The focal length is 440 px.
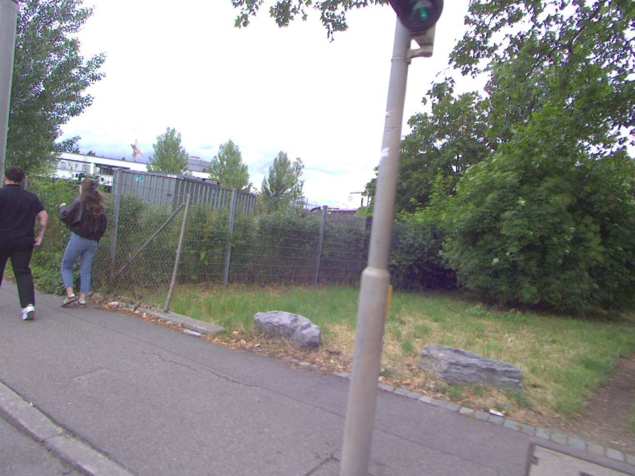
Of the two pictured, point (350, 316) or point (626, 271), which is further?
point (626, 271)

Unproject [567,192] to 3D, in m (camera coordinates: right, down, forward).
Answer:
(6.22, -1.08, 10.85)

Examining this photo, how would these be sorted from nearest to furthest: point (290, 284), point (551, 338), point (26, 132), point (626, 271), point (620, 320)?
1. point (551, 338)
2. point (290, 284)
3. point (626, 271)
4. point (620, 320)
5. point (26, 132)

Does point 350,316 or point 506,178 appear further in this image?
point 506,178

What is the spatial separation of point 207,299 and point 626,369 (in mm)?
6395

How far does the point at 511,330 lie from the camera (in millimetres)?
7957

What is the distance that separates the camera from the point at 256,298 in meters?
7.66

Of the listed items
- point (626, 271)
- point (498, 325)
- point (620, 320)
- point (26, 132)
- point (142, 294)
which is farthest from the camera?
point (26, 132)

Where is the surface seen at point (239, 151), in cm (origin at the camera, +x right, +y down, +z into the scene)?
(-948, -1006, 5331)

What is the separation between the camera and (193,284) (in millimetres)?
8288

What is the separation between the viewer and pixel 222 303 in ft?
24.4

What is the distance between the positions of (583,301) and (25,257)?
37.2 feet

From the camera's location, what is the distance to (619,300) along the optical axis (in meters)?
11.5

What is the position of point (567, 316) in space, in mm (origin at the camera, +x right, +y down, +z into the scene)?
(6645, 2025, 11616)

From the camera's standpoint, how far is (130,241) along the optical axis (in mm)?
7575

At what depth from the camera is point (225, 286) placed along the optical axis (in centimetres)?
869

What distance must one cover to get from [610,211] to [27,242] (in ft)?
41.4

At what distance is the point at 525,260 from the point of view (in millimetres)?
10343

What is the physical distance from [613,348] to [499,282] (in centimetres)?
359

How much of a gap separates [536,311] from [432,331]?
20.4 feet

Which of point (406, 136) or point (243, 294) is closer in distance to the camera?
point (406, 136)

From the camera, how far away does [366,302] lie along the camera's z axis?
9562 millimetres

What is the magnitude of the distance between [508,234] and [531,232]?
48cm
